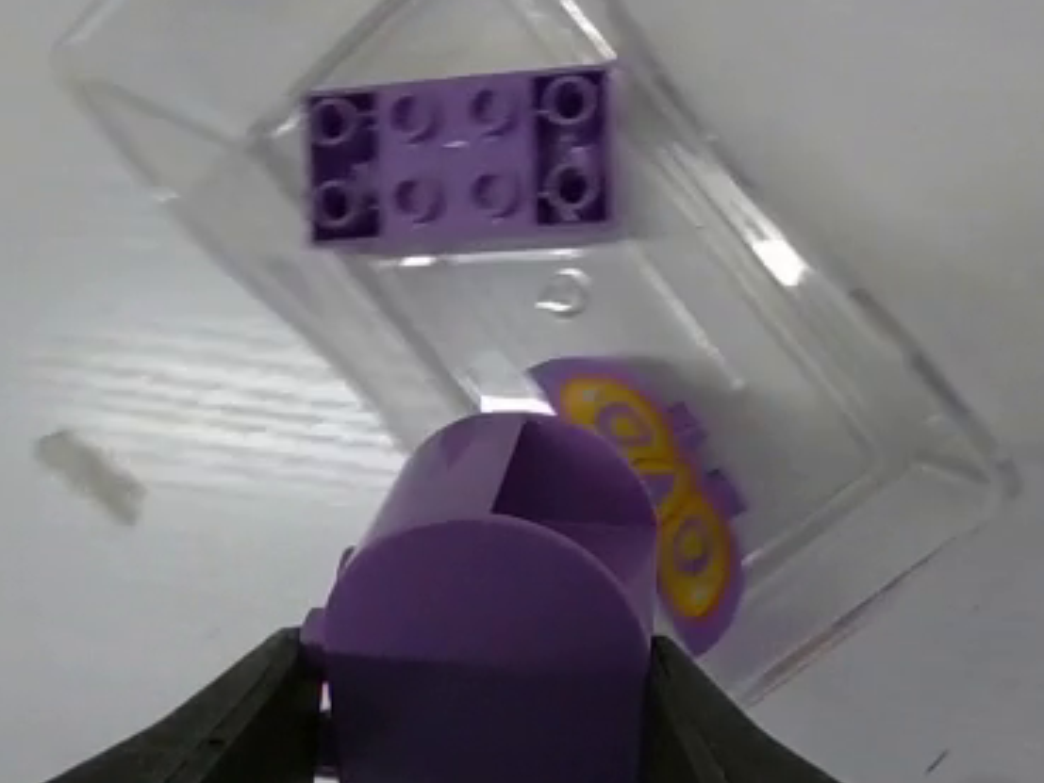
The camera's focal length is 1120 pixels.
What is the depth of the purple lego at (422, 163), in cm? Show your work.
True span ≈ 6.0 cm
Edges: (309, 171), (608, 151)
Span in pixels = sqrt((608 - 309)^2 + (171 - 151)^2) = 300 px
Depth = focal length * true span / span in pixels = 1120 * 6.0 / 300 = 22.4 cm
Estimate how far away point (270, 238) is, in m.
0.25
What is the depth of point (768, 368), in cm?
23.6
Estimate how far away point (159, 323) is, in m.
0.26
